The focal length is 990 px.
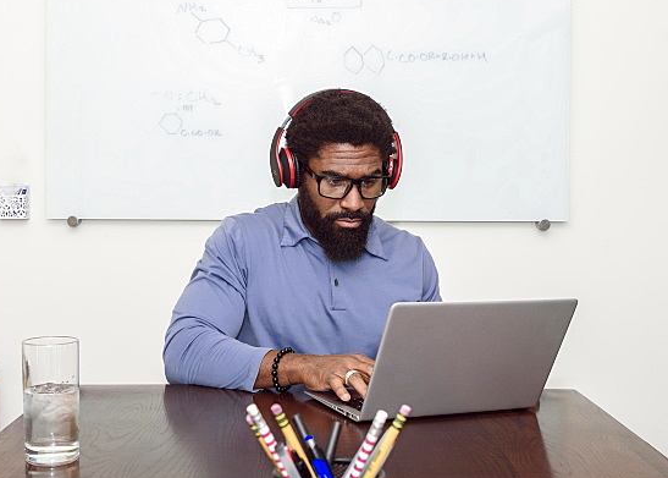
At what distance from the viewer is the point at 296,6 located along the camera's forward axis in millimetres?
3102

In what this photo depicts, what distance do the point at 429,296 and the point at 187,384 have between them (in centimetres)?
68

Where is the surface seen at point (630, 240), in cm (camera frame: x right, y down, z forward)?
(94, 0, 318)

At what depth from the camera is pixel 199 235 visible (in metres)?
3.16

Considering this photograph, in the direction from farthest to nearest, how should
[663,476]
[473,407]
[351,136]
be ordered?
1. [351,136]
2. [473,407]
3. [663,476]

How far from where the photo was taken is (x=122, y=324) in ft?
10.4

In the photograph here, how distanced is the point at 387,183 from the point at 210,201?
94 centimetres

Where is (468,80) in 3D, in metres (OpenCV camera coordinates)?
(0.42, -0.50, 3.13)

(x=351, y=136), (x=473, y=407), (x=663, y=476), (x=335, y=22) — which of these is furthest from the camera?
(x=335, y=22)

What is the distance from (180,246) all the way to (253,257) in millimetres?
927

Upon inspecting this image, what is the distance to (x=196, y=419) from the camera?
1678 millimetres

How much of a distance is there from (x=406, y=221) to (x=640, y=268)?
30.1 inches

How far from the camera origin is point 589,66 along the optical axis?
124 inches

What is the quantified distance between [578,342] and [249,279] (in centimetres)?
135

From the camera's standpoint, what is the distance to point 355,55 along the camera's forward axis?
3112 millimetres

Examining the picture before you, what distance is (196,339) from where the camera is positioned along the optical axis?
2027 millimetres

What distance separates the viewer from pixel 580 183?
10.4 feet

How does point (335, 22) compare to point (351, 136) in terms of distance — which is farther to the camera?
point (335, 22)

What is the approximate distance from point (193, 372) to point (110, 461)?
0.59m

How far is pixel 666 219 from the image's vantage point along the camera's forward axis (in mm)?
3174

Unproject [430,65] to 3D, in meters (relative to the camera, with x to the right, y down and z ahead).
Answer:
(0.30, -0.55, 3.12)

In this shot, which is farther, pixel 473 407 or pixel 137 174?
pixel 137 174

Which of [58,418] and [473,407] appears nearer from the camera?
[58,418]
